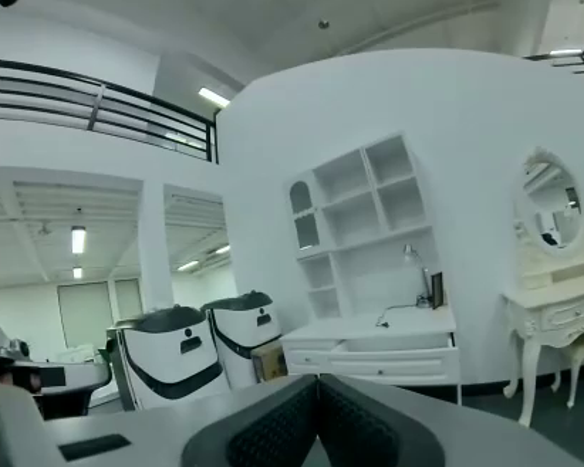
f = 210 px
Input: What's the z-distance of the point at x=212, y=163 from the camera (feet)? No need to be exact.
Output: 9 feet
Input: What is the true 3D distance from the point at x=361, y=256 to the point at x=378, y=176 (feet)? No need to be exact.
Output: 2 feet
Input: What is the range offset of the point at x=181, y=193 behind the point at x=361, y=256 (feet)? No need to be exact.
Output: 3 feet
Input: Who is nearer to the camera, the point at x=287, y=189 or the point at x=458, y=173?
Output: the point at x=458, y=173
